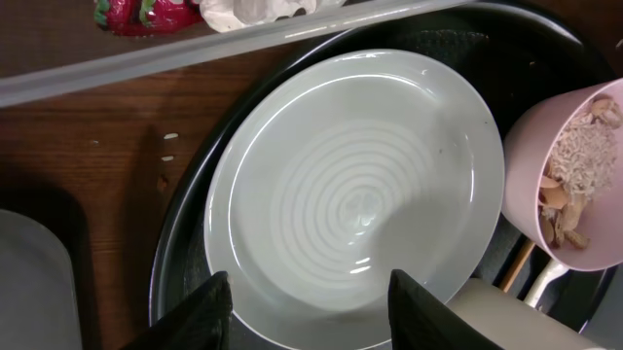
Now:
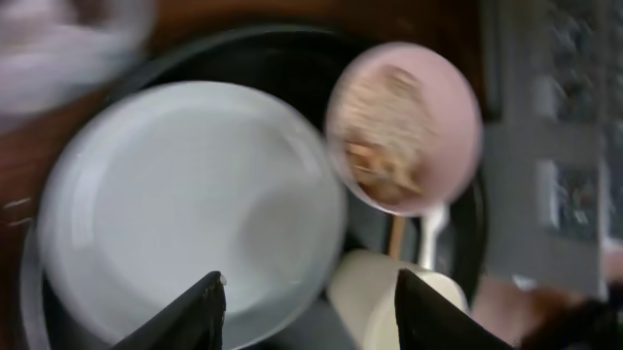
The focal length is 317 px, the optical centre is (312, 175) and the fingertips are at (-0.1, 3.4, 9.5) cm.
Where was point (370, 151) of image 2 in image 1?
[552, 184]
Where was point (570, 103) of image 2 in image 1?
out of view
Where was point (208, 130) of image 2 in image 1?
[387, 111]
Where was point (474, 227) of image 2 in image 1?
[591, 295]
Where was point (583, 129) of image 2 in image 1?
out of view
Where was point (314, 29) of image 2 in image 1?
[554, 25]
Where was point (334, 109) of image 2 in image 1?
[541, 130]
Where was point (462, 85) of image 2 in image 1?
out of view
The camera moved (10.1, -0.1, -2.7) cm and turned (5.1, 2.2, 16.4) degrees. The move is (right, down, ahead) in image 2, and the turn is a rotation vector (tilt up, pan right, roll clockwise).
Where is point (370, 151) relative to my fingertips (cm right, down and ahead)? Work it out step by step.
Same point in image 1: (552, 184)
Lens distortion: small
Corrected for the turn = (552, 184) rotated by (-5.1, -2.2, -16.4) degrees = (530, 147)
Disparity in x = 530 − 370 = 160 px
Pixels from centre = 530 − 312 = 218 px
Depth = (focal length × move right − pixels from centre × move ahead) / disparity = (317 × 10.1 − 218 × (-2.7)) / 160 = (3201.7 − (-588.6)) / 160 = 3790.3 / 160 = 23.7 cm
Right of the camera = (x − centre x) × depth / focal length = (370 − 312) × 23.7 / 317 = 4.3 cm
Down from the camera = (y − centre y) × depth / focal length = (151 − 175) × 23.7 / 317 = -1.8 cm
Offset = (right, down, depth) − fingertips = (4.3, -1.8, 23.7) − (-0.1, 3.4, 9.5) = (4.4, -5.2, 14.2) cm
Between the fingers? no
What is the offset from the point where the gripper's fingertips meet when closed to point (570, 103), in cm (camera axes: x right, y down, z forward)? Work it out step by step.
Same point in image 1: out of view, so can't triangulate
Depth ≈ 24.5 cm
Right of the camera ≈ 20.3 cm
Down from the camera ≈ -5.7 cm
Offset = (right, down, depth) − fingertips = (20.3, -5.7, 24.5) − (-0.1, 3.4, 9.5) = (20.4, -9.1, 15.0) cm
Between the fingers? no
